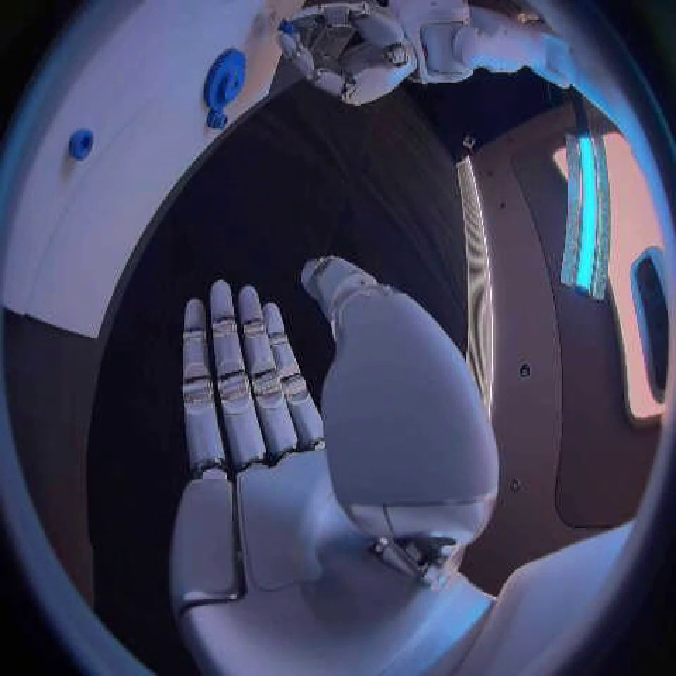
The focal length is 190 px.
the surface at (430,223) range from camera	113.1 cm
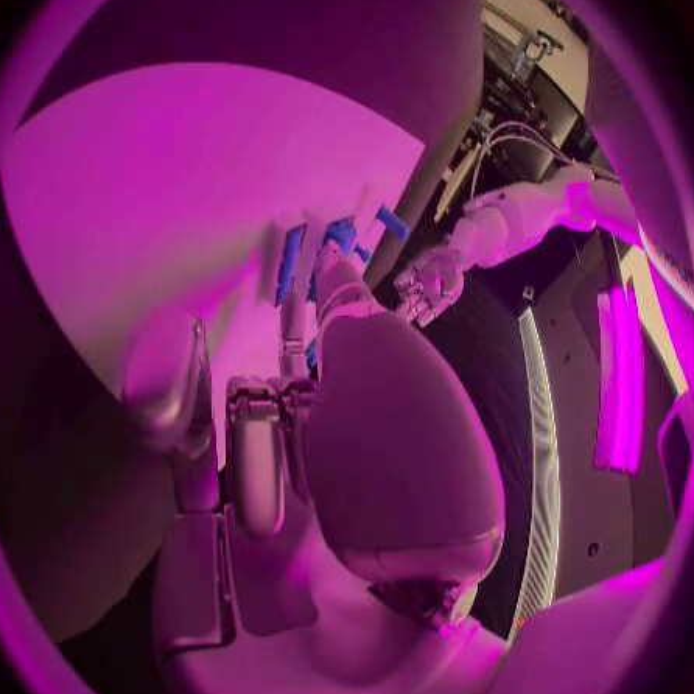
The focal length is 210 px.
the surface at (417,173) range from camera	33.7 cm
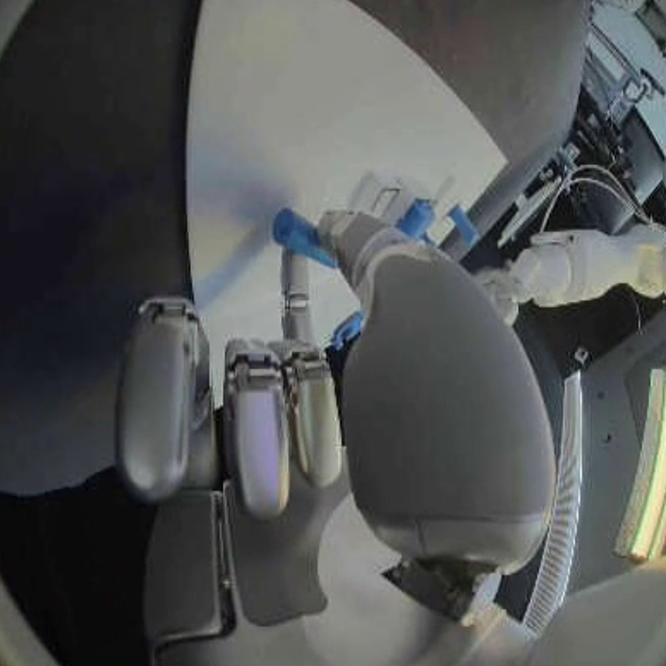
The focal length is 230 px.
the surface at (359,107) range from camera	9.2 cm
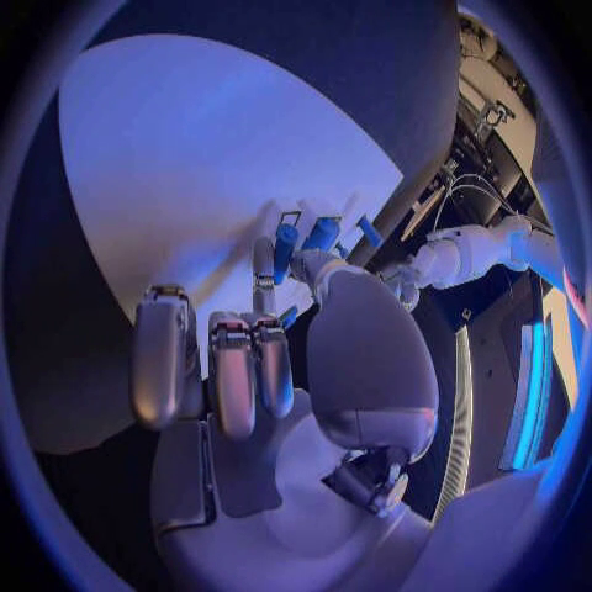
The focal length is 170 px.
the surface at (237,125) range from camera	6.0 cm
